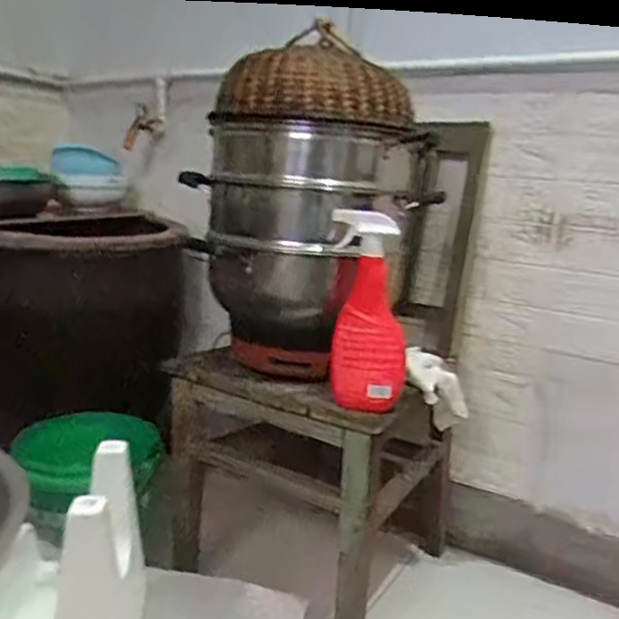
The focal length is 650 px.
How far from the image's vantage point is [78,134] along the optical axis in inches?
60.81

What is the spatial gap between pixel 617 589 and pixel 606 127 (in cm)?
82.2

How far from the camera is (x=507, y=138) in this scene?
113.2 cm

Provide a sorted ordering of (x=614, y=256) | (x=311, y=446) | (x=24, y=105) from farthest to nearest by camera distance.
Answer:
1. (x=24, y=105)
2. (x=614, y=256)
3. (x=311, y=446)

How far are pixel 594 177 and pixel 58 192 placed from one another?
108.3 cm

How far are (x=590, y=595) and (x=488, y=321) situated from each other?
543mm

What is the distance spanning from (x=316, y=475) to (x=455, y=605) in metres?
0.42

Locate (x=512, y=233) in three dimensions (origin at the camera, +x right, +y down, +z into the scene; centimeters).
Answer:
(37.0, -13.9, 118.3)

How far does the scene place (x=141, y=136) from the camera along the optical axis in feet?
4.79

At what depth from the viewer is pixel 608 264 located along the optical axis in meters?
1.12

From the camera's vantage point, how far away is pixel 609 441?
1.16 m

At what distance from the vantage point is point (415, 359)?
106.3cm

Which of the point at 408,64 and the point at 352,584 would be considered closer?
the point at 352,584

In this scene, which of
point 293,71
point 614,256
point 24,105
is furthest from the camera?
point 24,105

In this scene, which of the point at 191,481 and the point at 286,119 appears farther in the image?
the point at 191,481

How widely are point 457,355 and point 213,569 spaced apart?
1.989 ft

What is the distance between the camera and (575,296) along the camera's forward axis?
1.16m

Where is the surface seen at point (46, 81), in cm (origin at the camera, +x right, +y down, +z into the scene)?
(-60.4, -52.4, 149.3)

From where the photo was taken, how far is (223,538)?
1.14 metres

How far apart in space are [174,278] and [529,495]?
82.7 cm

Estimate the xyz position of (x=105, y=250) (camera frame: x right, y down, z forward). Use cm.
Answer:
(-39.6, -11.5, 126.1)

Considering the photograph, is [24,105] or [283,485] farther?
[24,105]

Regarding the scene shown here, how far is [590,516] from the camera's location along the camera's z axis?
120.8 centimetres
